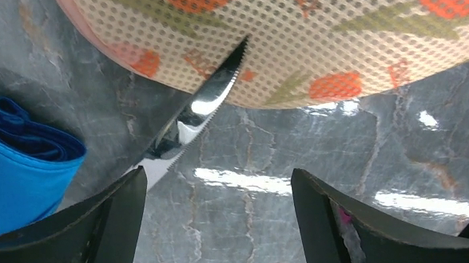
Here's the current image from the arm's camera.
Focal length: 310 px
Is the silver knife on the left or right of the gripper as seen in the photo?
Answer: For the silver knife, it's left.
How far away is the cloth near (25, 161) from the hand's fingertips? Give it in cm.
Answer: 9cm, roughly.
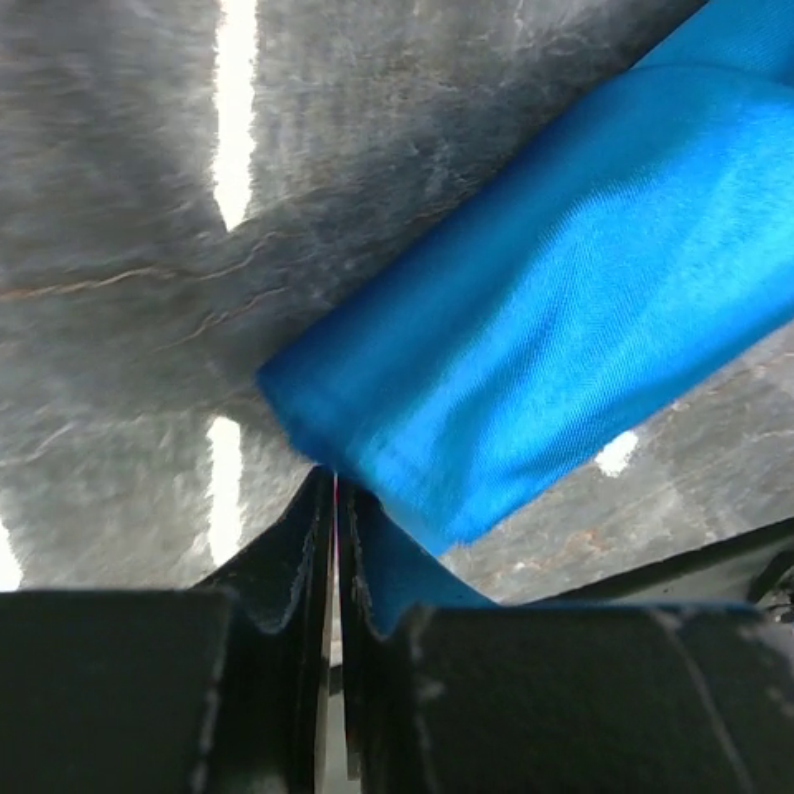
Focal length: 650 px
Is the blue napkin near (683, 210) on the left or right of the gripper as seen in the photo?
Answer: For the blue napkin near (683, 210), it's right.
